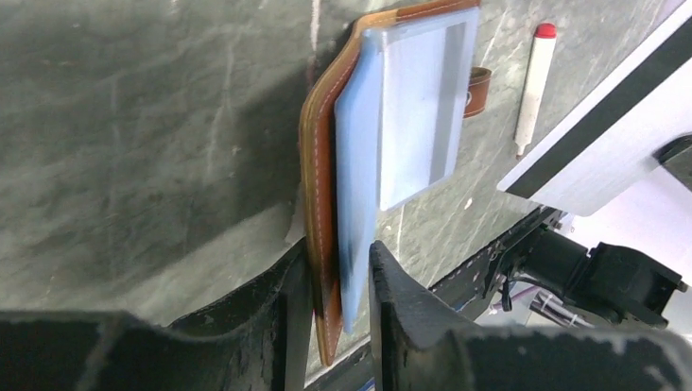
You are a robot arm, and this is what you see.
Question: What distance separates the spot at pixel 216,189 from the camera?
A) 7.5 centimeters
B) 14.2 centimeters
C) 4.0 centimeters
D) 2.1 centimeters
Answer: B

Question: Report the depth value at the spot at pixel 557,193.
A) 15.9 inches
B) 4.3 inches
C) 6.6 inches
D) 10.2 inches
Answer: C

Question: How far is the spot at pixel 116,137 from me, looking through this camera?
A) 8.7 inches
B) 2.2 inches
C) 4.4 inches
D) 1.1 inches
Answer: C

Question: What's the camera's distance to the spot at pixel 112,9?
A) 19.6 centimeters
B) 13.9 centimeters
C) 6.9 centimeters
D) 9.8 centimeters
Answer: D

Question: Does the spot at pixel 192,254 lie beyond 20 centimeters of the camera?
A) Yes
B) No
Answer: B

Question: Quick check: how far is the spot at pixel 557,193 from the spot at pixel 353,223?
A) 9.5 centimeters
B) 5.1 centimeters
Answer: A

